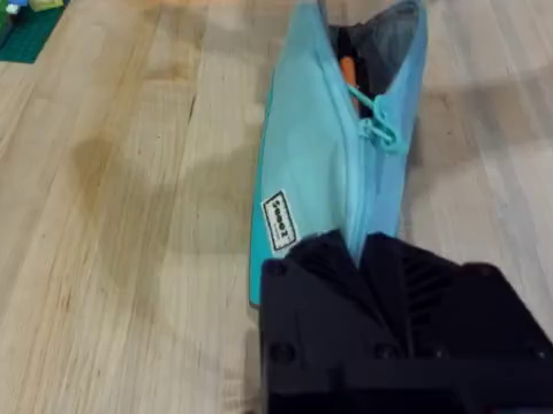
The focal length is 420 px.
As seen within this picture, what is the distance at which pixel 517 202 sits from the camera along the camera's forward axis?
30.9cm

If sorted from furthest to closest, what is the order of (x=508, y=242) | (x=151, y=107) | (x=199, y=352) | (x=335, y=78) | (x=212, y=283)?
(x=151, y=107)
(x=508, y=242)
(x=212, y=283)
(x=199, y=352)
(x=335, y=78)

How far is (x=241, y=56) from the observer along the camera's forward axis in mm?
379

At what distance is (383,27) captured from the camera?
28.5 cm

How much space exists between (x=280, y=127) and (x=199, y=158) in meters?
0.098

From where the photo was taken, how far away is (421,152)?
330 millimetres

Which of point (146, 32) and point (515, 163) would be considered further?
point (146, 32)

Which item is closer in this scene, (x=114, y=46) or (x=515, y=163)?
(x=515, y=163)

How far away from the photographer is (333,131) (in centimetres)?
21.4

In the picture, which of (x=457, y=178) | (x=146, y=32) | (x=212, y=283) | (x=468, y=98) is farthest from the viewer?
(x=146, y=32)

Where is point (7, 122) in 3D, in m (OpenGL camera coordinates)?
(-0.215, 0.068, -0.325)

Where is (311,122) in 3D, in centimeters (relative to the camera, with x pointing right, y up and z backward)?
(1.8, 4.5, -22.3)

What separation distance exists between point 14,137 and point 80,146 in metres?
0.054

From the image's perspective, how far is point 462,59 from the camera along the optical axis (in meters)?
0.390

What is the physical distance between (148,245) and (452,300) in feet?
0.655

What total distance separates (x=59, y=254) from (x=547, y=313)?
311 millimetres

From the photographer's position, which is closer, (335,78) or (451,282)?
(451,282)

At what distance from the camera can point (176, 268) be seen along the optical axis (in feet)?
0.880

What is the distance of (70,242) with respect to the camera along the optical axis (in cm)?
27.4

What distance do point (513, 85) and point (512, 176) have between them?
10.1 cm

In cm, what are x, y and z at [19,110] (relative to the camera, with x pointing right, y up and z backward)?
(-21.0, 7.9, -33.2)

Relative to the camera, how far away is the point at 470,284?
140 mm

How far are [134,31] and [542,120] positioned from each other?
0.364 meters
